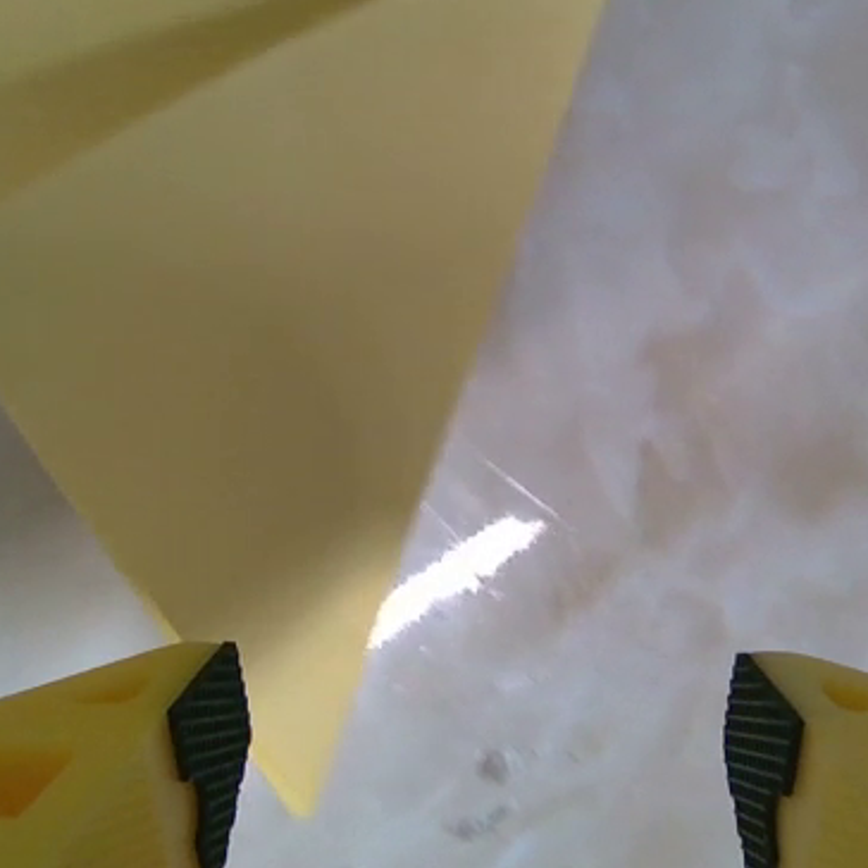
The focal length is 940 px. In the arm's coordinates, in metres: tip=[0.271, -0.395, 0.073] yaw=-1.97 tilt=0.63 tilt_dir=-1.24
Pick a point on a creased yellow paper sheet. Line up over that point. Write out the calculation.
Creased yellow paper sheet: at (187, 63)
Spot straight below the gripper: (348, 587)
Gap right in the picture ≈ -0.024 m
Gap up in the picture ≈ 0.066 m
Picture right, in the arm's axes = (cos(yaw), sin(yaw)) = (cos(-1.97), sin(-1.97)) = (-0.389, -0.921)
Picture up, in the arm's axes = (-sin(yaw), cos(yaw)) = (0.921, -0.389)
Move = gap right × picture right + gap up × picture up = -0.024 × (-0.389, -0.921) + 0.066 × (0.921, -0.389) = (0.070, -0.004) m
New position = tip + move = (0.271, -0.395) + (0.070, -0.004) = (0.341, -0.399) m
Length of the move = √(0.070² + (-0.004)²) = 0.070 m
Already lined up (within 0.02 m)? 0.070 ≥ 0.02, so no
